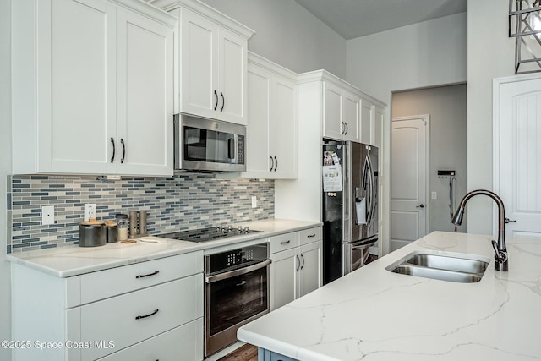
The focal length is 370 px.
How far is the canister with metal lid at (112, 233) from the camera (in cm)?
228.1
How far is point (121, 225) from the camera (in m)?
2.39
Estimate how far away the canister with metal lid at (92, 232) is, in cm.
214.6
